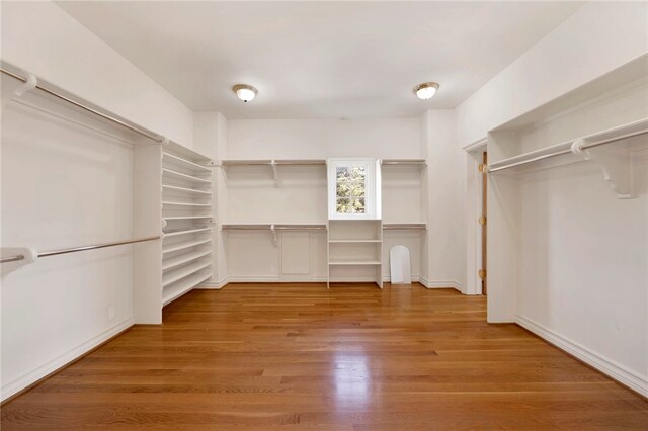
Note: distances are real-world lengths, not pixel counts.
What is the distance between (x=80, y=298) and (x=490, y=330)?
358 centimetres

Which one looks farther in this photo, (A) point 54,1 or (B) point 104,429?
(A) point 54,1

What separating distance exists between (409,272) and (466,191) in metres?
1.45

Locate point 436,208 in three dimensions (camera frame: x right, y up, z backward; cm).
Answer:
(166, 10, -383)

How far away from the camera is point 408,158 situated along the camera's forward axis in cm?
395

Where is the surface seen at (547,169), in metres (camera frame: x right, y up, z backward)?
(1.97, 0.41, -2.30)

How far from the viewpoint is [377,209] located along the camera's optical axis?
3.95 meters

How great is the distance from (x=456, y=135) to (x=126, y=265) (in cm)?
436

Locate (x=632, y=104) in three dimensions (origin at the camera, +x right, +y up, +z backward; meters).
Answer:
(1.98, 0.71, -1.67)

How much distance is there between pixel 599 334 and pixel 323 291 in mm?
2704

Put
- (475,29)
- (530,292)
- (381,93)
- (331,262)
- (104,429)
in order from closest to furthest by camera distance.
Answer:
(104,429), (475,29), (530,292), (381,93), (331,262)

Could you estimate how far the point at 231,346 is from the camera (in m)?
2.19

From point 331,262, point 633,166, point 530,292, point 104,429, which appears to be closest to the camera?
point 104,429

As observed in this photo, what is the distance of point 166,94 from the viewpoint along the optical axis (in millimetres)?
3191

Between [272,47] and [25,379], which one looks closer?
[25,379]

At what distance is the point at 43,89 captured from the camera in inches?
56.9

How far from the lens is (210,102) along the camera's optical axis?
3.53 metres

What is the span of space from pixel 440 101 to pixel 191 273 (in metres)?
4.03

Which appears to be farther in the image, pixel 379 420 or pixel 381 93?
pixel 381 93

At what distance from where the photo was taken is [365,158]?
4.02 metres

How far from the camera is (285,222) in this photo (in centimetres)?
416

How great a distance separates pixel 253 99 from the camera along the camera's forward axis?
11.2 feet

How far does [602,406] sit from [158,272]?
11.5 feet
